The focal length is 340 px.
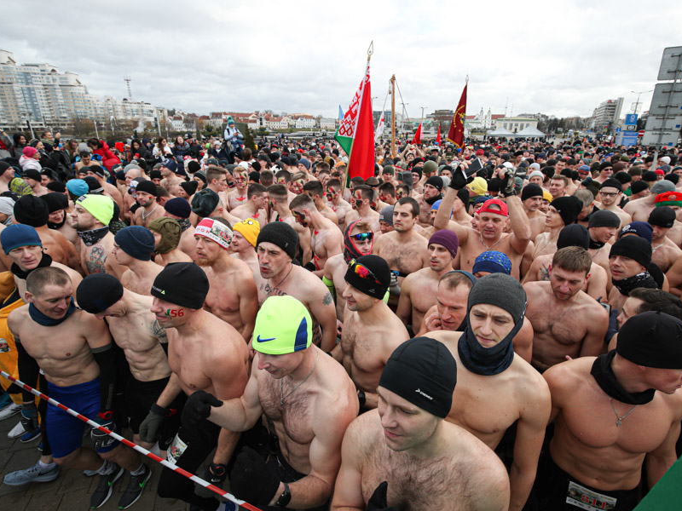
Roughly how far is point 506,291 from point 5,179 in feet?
36.7

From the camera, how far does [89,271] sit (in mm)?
5218

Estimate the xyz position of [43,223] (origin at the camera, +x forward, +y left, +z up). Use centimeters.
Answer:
(495, 423, 45)

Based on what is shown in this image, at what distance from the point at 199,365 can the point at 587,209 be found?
22.4ft

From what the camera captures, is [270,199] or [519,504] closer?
[519,504]

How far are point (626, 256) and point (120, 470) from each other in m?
5.81

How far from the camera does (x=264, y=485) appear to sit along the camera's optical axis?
6.28 ft

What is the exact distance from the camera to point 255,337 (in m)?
2.20

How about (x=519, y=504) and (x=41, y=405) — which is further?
(x=41, y=405)

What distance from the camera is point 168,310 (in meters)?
2.82

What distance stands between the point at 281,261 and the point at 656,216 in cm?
543

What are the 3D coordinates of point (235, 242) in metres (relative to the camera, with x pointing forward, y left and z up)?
(4.84, 1.48, 0.19)

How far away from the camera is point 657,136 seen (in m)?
9.66

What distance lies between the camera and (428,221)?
7487mm

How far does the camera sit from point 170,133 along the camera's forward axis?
195ft

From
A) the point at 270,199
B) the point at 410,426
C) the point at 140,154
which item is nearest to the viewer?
the point at 410,426

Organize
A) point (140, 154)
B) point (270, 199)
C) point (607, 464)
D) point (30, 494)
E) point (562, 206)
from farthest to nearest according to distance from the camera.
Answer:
point (140, 154)
point (270, 199)
point (562, 206)
point (30, 494)
point (607, 464)

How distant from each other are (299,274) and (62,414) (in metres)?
2.70

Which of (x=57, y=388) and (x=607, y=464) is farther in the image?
(x=57, y=388)

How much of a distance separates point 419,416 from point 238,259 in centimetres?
355

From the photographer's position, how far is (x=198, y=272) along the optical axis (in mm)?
2973

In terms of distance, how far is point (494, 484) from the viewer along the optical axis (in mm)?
1614

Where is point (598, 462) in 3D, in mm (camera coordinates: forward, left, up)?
(2366, -1827, -1468)
